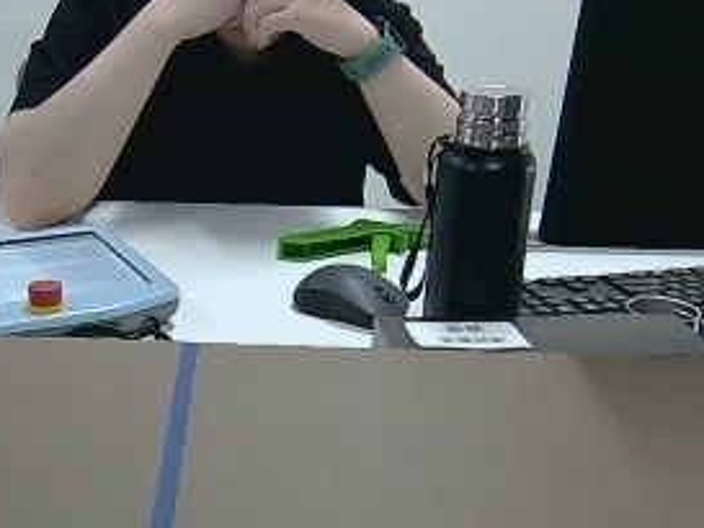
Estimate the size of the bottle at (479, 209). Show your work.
Physical size ≈ 16.7 cm
Edge pixels: (475, 317), (485, 85)
Size in the image = √((485 − 475)² + (317 − 85)²) = 232 px
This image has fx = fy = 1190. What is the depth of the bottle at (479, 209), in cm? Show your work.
Distance from the camera = focal length × physical size / size in the image = 1190 × 16.7 / 232 = 85.7 cm
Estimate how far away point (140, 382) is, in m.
0.677
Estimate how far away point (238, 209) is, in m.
1.363
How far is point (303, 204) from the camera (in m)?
1.395
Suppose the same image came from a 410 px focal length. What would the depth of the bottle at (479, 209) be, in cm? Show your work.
Distance from the camera = focal length × physical size / size in the image = 410 × 16.7 / 232 = 29.5 cm
